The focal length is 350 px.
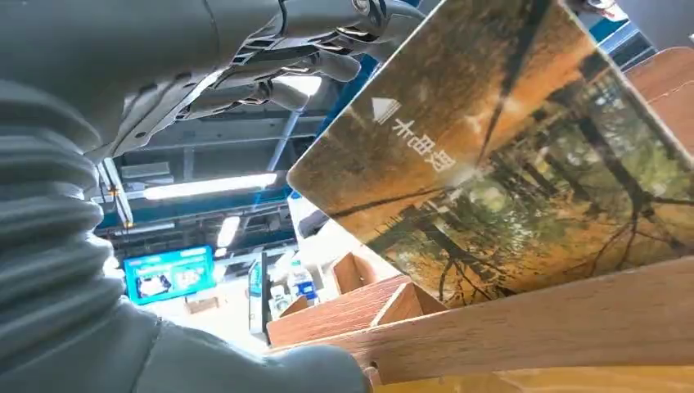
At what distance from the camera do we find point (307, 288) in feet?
2.81
